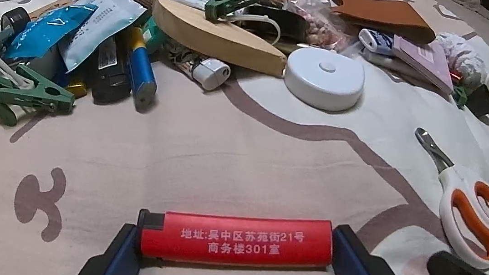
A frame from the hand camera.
Would nudging the blue tube rightward in the camera's view give it more room from the red lighter?

no

If this were one lens of a stereo pair, which would show the smaller disparity between left and right images: the red lighter or the blue tube?

the blue tube

If the blue tube drifted to the left in the image and the red lighter didn't move, would the two get closer horizontally?

no

If one arm comes in from the left edge of the photo and another from the right, which arm is farther from the white round case located at (x=324, y=78), left or right?

left

Suppose the photo is turned upside down. Does the red lighter end up nearer the top than the blue tube?

yes

